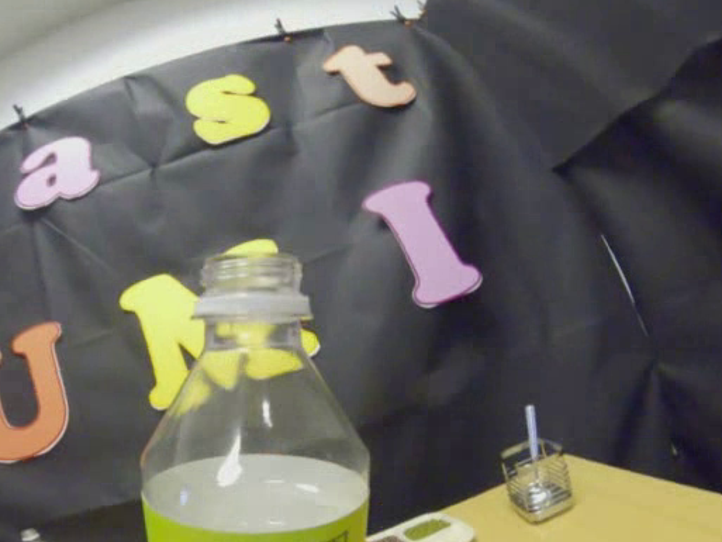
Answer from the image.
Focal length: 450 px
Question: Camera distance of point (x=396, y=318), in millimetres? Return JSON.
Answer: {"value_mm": 835}

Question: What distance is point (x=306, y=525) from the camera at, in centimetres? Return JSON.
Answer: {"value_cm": 8.4}

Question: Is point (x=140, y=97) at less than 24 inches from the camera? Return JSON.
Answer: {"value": false}

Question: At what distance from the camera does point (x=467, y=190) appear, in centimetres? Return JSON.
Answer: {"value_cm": 97.9}

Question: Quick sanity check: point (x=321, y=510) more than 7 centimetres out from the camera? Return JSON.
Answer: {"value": true}

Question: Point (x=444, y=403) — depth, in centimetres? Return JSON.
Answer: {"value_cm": 79.0}

